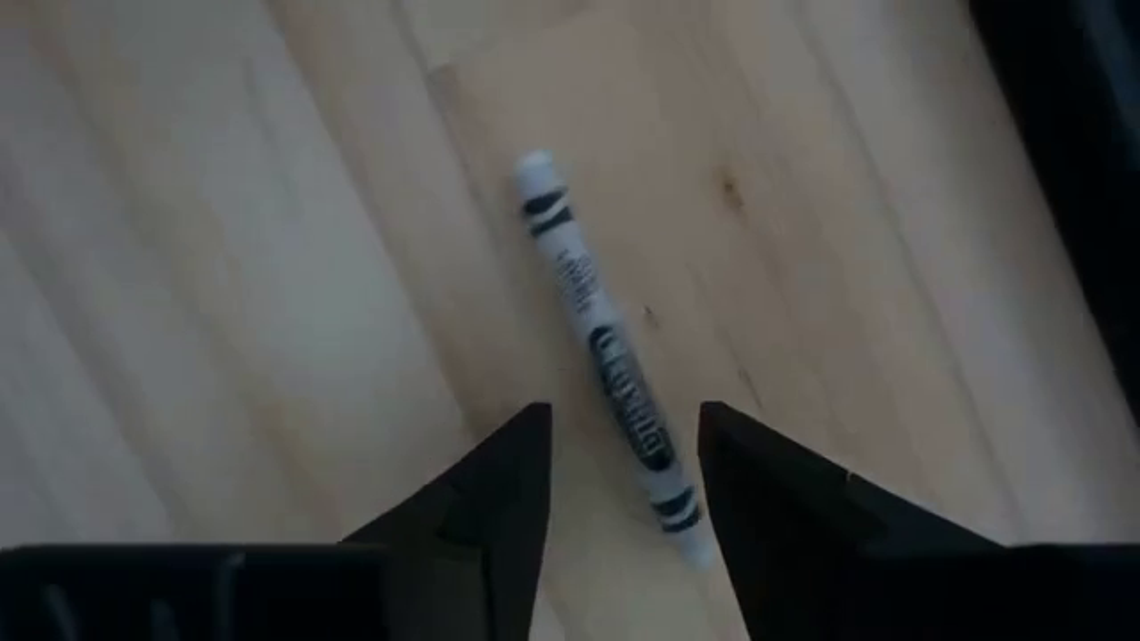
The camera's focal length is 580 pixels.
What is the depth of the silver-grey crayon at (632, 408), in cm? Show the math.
True span ~ 9.1 cm
Opposite edges: (523, 155), (700, 564)
Apparent span = sqrt((700 - 523)**2 + (564 - 155)**2) = 446 px
Distance from the camera = focal length * true span / apparent span = 580 * 9.1 / 446 = 11.8 cm
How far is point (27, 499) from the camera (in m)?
0.10
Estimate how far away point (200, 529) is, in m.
0.11
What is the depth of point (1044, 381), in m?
0.13
